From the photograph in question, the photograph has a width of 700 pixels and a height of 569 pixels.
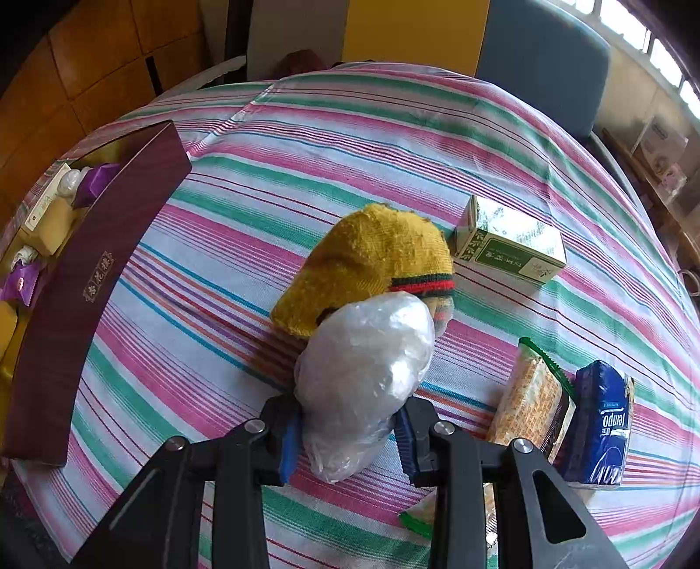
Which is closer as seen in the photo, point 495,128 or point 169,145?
point 169,145

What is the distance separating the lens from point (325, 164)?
0.618ft

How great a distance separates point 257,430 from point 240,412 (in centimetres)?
4.4

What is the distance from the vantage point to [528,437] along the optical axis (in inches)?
3.32

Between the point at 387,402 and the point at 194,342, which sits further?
the point at 194,342

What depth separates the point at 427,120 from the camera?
0.684 ft

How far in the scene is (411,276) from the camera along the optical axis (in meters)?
0.094

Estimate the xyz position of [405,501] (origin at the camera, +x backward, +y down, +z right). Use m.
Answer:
(-0.094, 0.087, 0.026)

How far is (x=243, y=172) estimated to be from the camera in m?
0.184

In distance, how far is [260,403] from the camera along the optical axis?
113 mm

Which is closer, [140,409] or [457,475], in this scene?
[457,475]

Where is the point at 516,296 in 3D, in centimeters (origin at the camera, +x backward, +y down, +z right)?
(-14.4, -0.6, 10.5)

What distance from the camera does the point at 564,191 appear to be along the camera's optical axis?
0.616 ft

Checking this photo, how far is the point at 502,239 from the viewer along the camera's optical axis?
12.8 centimetres

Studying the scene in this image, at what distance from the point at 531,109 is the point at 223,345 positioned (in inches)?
14.49

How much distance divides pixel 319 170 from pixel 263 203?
5.2 centimetres

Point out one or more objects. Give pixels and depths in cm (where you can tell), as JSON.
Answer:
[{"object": "snack packet", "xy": [531, 398], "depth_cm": 9.2}, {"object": "blue tissue pack", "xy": [602, 424]}, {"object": "yellow knit hat", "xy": [368, 258], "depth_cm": 9.4}]

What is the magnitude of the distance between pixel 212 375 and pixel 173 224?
11.7 centimetres
